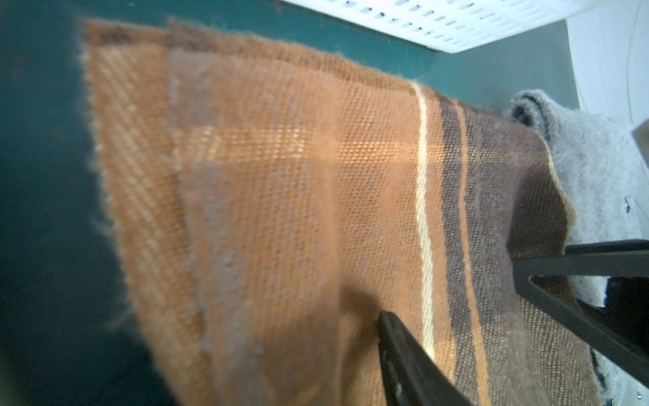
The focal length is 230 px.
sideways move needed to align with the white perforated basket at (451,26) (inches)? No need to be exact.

About 3 inches right.

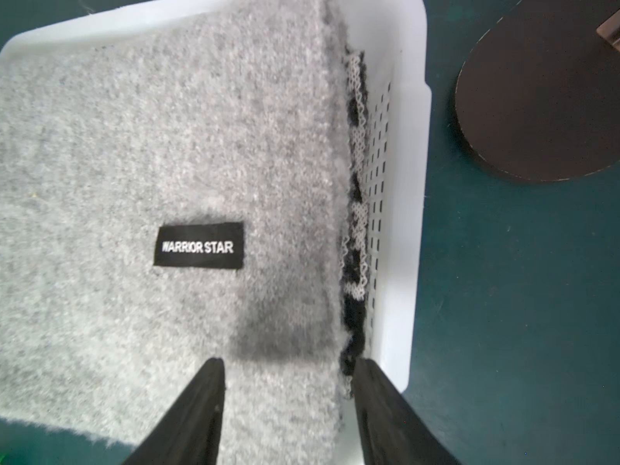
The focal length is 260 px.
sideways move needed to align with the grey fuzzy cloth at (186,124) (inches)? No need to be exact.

About 2 inches left.

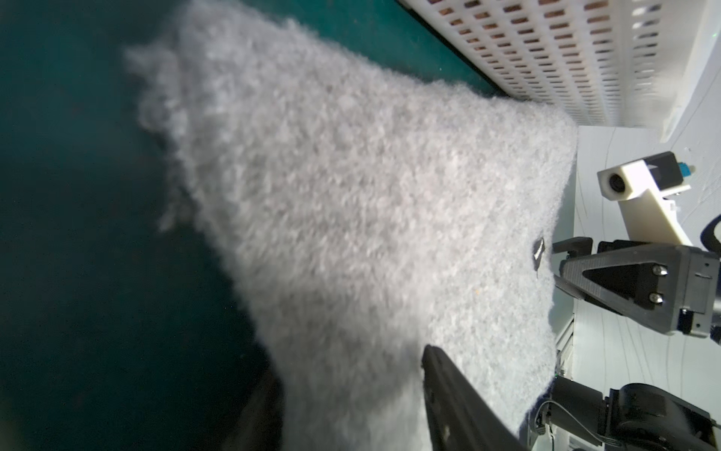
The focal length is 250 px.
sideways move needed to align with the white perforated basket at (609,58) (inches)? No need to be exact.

About 5 inches right.

